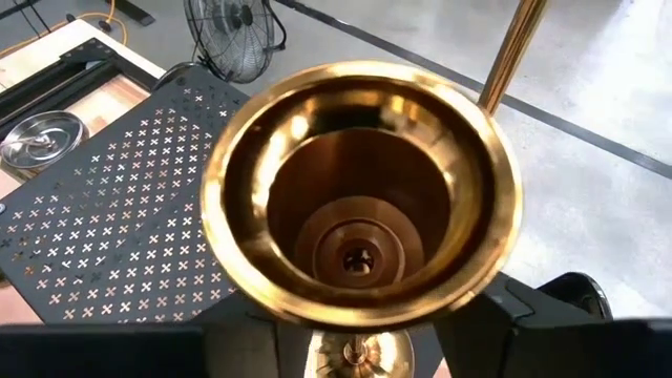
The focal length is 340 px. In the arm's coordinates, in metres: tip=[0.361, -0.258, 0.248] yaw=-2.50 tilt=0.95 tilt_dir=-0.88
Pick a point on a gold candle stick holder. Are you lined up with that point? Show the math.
Gold candle stick holder: at (357, 189)
Going straight down, the gripper lands at: (375, 249)
Error right in the image ≈ -0.004 m
Error up in the image ≈ 0.006 m
Image right, in the arm's axes = (cos(yaw), sin(yaw)) = (cos(-2.50), sin(-2.50)) = (-0.801, -0.598)
Image up, in the arm's axes = (-sin(yaw), cos(yaw)) = (0.598, -0.801)
Move = error right × image right + error up × image up = -0.004 × (-0.801, -0.598) + 0.006 × (0.598, -0.801) = (0.007, -0.002) m
New position = tip + move = (0.361, -0.258) + (0.007, -0.002) = (0.368, -0.260) m
Distance to move = √(0.007² + (-0.002)²) = 0.007 m
Lined up (within 0.02 m)? 0.007 < 0.02, so yes
